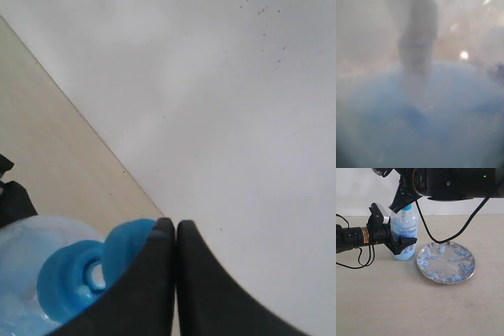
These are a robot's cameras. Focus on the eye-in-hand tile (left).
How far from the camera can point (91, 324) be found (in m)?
0.062

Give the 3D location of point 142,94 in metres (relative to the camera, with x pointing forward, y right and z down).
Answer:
(0.455, -0.034, -0.098)

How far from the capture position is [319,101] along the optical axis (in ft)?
1.110

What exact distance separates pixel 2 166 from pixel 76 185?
0.756 feet

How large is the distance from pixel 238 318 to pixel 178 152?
404 mm

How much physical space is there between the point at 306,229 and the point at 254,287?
140 mm

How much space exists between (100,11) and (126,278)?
1.384ft

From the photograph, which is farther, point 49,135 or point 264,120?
point 49,135

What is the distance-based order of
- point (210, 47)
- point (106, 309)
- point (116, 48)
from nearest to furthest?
point (106, 309), point (210, 47), point (116, 48)

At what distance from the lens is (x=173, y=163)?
47.9 centimetres

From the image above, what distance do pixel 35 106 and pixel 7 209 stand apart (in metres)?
0.289

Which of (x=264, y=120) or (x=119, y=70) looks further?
(x=119, y=70)

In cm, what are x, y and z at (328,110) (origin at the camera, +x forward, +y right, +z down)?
(33.7, 15.9, -5.7)

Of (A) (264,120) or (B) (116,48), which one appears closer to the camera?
(A) (264,120)

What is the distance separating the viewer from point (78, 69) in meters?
0.495

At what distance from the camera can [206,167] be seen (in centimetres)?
45.0

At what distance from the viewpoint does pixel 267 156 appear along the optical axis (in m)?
0.396

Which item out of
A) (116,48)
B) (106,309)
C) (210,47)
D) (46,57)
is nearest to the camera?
(106,309)

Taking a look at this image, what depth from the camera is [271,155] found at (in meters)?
0.393

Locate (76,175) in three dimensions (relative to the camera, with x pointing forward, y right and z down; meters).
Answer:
(0.461, -0.121, 0.009)

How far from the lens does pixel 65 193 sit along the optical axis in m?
0.438

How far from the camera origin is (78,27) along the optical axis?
46.3cm

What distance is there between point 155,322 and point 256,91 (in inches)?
13.35
